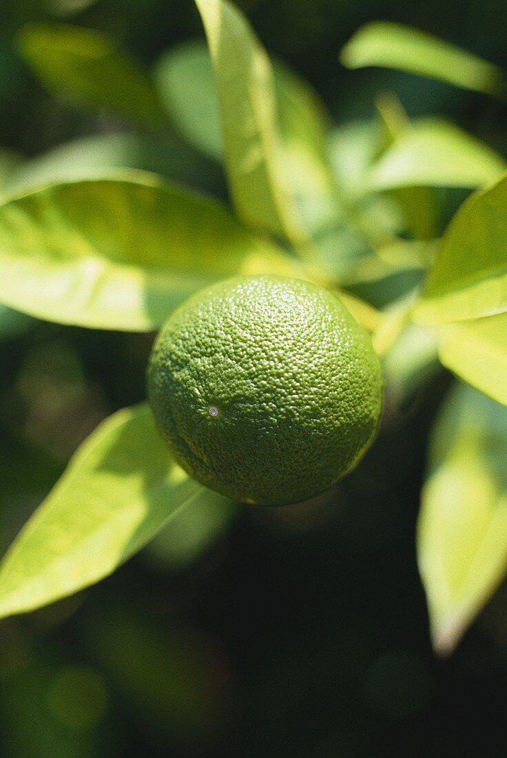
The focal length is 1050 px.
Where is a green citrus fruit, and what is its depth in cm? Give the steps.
Pixel: (266, 389)
Opposite edges: (164, 328), (366, 448)
Size in pixels = sqrt((366 - 164)^2 + (448 - 328)^2) = 235 px
Actual size ≈ 5.3 cm
Distance from the camera = focal length * actual size / size in pixels = 1050 * 5.3 / 235 = 23.7 cm
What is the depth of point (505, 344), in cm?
24.4
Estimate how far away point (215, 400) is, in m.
0.233
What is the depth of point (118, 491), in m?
0.261
